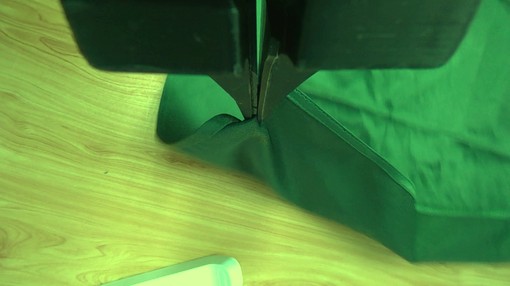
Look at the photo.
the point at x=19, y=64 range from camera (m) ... 0.211
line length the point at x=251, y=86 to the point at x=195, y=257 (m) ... 0.201
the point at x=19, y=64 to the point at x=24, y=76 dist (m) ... 0.010
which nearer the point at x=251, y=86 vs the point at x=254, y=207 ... point at x=251, y=86
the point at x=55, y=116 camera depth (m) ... 0.216
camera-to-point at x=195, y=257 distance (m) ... 0.239
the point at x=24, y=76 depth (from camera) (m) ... 0.212
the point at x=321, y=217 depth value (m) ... 0.271
